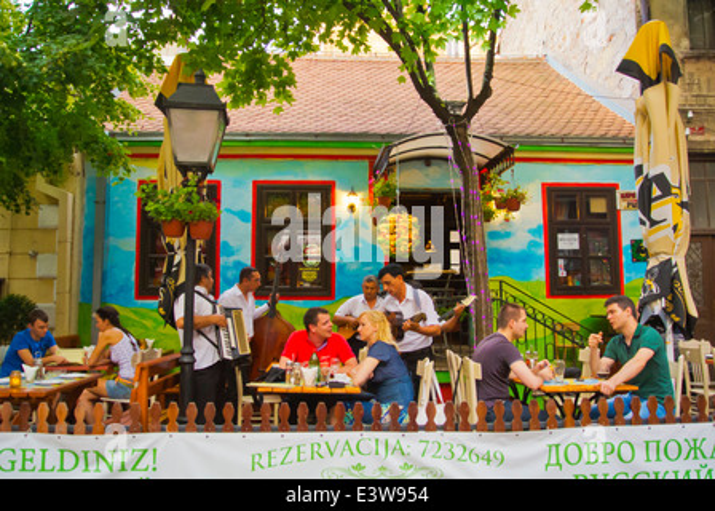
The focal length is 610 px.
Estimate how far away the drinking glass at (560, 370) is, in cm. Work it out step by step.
Opposite edges: (559, 359), (559, 381)
True size ~ 21.8 cm
Size in the image = 381 - 359 = 22 px
Depth = focal length * true size / size in the image = 610 * 21.8 / 22 = 604.5 cm
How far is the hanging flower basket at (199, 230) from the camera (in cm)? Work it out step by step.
Opposite edges: (188, 228), (213, 228)
True size ~ 22.1 cm
Size in the image = 213 - 188 = 25 px
Depth = focal length * true size / size in the image = 610 * 22.1 / 25 = 539.2 cm
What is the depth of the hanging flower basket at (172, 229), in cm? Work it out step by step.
Opposite edges: (161, 228), (185, 228)
True size ~ 21.7 cm
Size in the image = 185 - 161 = 24 px
Depth = focal length * true size / size in the image = 610 * 21.7 / 24 = 551.5 cm
